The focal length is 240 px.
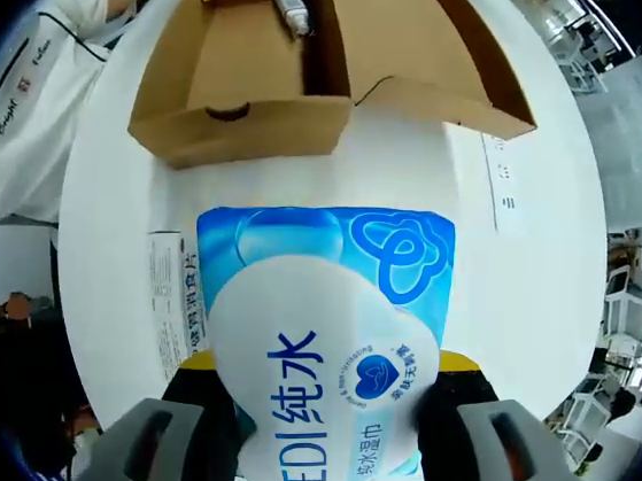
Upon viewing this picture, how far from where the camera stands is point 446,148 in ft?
0.780

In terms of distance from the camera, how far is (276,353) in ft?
0.199

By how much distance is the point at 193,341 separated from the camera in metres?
0.153

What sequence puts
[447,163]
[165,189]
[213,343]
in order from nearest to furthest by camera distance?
[213,343] < [165,189] < [447,163]

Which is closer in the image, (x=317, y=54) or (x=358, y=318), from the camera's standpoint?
(x=358, y=318)

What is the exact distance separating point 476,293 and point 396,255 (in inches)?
9.05

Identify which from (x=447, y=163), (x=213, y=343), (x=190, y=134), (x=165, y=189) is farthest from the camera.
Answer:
(x=447, y=163)

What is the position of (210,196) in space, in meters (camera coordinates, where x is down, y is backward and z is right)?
(-0.041, -0.205, -0.102)

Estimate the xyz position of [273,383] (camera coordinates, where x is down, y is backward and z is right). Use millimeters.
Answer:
(41, -60, -13)

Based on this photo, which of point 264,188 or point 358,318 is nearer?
point 358,318

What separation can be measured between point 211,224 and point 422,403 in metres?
0.094

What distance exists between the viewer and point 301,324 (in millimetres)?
62

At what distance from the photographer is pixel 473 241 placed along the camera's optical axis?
23.6cm

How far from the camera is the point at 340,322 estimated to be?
0.063 m

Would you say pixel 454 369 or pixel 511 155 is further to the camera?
pixel 511 155

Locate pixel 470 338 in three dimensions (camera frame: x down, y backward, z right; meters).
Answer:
(0.115, -0.230, 0.177)

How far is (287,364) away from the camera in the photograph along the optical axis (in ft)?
0.199

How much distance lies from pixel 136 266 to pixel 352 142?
25.2 centimetres

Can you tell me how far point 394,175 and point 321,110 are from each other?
11.9 centimetres

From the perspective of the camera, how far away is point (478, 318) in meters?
0.233

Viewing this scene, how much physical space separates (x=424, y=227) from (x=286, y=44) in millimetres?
281

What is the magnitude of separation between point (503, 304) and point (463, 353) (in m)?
0.084

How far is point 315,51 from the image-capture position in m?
0.220
